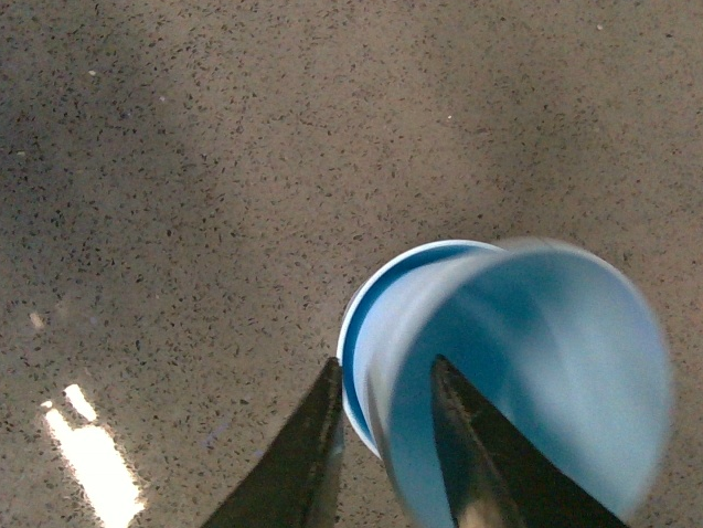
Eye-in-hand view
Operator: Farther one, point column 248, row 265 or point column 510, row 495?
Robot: point column 248, row 265
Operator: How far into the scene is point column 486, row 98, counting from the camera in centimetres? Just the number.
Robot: 23.5
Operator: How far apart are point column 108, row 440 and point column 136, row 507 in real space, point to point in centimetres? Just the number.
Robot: 3.2
